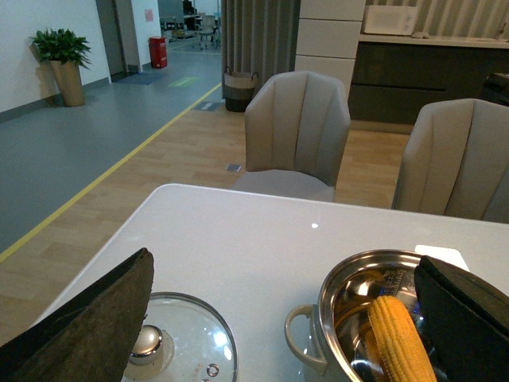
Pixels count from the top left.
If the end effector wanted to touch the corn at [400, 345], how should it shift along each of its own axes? 5.6 inches right / 9.0 inches down / 5.0 inches forward
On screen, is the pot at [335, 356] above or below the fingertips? below
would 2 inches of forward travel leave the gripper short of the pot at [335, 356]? yes
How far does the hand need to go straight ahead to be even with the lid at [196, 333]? roughly 9.0 inches
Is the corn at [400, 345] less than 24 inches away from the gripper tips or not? yes
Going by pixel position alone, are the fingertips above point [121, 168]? no
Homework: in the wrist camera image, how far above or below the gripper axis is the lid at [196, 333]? 13.6 inches down
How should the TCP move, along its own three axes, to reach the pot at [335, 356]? 2.8 inches right / 8.8 inches down / 4.5 inches forward
